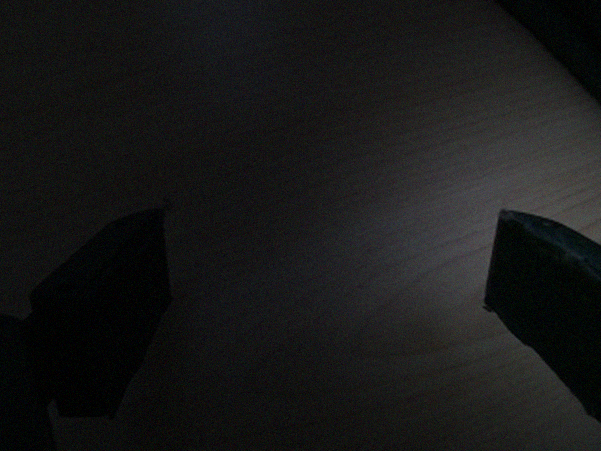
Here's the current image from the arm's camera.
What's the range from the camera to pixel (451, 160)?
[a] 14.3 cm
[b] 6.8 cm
[a] 14.3 cm
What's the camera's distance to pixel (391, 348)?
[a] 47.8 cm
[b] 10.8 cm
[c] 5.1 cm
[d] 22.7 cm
[b] 10.8 cm
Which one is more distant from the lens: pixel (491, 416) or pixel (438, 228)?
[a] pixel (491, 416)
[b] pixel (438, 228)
[b] pixel (438, 228)
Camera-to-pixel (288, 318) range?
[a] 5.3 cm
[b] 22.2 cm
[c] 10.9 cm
[c] 10.9 cm
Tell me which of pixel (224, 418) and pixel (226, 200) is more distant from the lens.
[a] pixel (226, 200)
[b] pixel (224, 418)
[a] pixel (226, 200)
